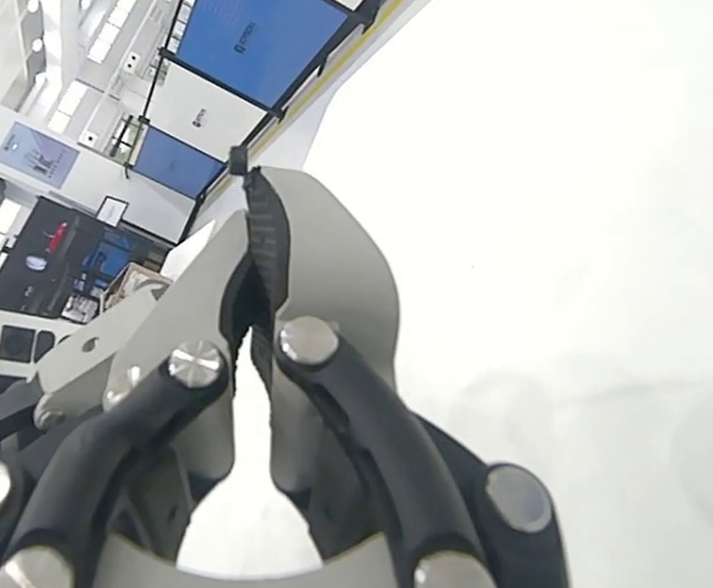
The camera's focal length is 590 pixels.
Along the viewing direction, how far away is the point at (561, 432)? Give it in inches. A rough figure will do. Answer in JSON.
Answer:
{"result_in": 9}
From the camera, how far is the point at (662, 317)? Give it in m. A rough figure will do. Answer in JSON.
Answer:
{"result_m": 0.20}
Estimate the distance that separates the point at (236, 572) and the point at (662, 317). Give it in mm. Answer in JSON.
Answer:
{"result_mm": 321}
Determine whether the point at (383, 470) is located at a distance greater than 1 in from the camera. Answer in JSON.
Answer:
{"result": true}
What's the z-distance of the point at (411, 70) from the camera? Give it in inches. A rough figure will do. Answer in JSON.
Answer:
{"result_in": 19}
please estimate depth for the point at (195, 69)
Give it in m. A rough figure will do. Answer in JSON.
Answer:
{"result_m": 3.74}
